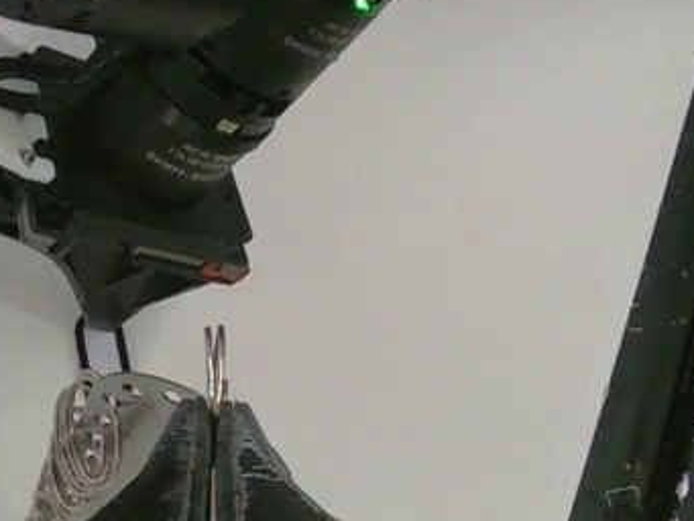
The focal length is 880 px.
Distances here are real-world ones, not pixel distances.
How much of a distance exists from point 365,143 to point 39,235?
0.214 metres

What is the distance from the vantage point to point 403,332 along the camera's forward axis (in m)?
0.396

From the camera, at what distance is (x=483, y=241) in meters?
0.418

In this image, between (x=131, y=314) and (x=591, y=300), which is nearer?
(x=131, y=314)

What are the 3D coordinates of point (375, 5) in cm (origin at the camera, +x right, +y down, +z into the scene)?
(0.7, -6.9, 24.7)

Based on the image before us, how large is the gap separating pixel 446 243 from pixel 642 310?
9.0 cm

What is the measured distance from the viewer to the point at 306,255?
41.2 centimetres

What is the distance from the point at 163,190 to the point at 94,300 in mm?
91

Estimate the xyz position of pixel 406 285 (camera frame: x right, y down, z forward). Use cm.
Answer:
(2.5, 1.2, 40.7)

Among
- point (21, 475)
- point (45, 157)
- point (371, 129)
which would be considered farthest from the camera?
point (371, 129)

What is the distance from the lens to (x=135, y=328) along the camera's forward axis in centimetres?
39.2

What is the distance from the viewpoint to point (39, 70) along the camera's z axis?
0.257 meters

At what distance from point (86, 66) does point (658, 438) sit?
27.4cm

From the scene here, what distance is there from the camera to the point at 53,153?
261 millimetres

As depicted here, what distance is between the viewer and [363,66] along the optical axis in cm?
46.4

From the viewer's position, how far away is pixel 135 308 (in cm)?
36.2

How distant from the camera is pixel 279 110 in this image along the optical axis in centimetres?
27.1

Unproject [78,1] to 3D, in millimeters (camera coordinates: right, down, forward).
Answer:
(-58, -56, 185)

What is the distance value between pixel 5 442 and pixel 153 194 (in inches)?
6.27

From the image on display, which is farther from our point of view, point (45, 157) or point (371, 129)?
point (371, 129)

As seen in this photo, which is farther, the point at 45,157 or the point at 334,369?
the point at 334,369

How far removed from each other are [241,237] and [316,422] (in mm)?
101

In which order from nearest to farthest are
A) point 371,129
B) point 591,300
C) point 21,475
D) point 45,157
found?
point 45,157, point 21,475, point 591,300, point 371,129
